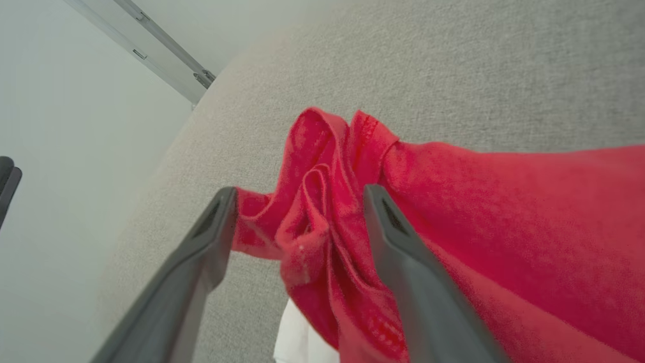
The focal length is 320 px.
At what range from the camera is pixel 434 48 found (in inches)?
9.00

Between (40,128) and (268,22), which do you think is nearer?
(40,128)

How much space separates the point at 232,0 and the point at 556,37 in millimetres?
856

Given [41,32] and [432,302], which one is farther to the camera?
[41,32]

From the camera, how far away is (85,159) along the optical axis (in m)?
0.745

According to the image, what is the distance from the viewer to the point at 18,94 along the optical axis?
641 millimetres

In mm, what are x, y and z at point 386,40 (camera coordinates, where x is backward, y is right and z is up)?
(-273, 55, 121)

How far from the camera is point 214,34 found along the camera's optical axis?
3.193 feet

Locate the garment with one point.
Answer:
(520, 228)

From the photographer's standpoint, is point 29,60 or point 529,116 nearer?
point 529,116

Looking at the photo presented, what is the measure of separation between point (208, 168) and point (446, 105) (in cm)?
25.8

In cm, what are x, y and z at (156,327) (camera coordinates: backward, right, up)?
(-6.0, -3.3, -2.9)

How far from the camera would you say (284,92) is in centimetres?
33.7

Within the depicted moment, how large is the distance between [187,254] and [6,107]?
0.892m

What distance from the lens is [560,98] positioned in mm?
155

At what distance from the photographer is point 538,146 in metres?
0.149

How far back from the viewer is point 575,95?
15.2cm

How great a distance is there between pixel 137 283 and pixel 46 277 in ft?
1.751
